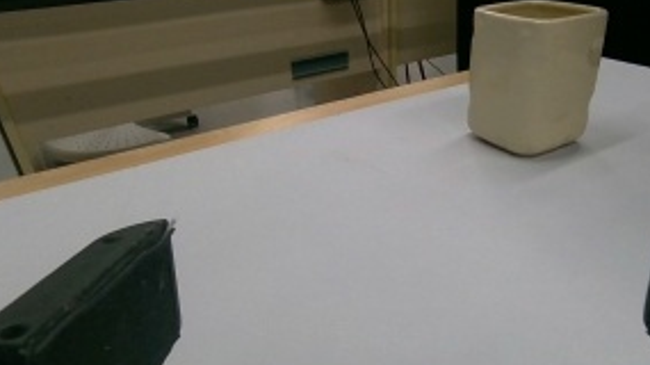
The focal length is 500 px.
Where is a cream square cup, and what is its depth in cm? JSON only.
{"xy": [537, 74], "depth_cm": 36.7}
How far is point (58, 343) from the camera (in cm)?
6.0
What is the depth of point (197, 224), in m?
0.34
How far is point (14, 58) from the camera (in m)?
1.19
